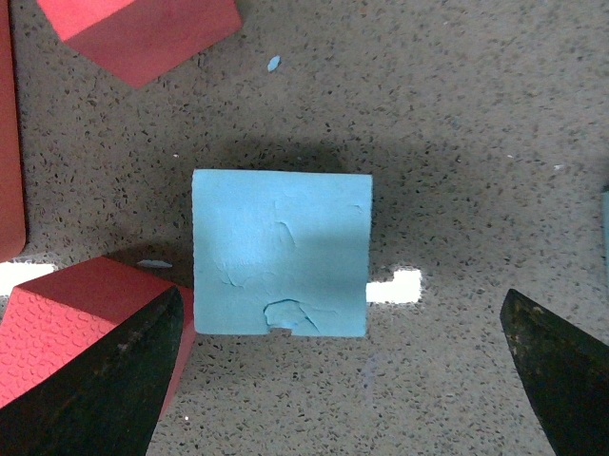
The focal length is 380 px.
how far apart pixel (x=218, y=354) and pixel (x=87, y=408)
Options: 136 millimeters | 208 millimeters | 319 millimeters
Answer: 136 millimeters
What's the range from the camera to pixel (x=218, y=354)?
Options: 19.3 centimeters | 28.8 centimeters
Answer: 19.3 centimeters
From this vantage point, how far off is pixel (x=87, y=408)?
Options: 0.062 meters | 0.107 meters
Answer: 0.062 meters
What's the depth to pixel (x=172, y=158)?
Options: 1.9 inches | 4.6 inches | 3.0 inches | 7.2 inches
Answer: 7.2 inches
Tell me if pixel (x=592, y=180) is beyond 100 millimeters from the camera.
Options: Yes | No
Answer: Yes
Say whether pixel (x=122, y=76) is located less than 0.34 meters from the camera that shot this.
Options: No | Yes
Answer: Yes
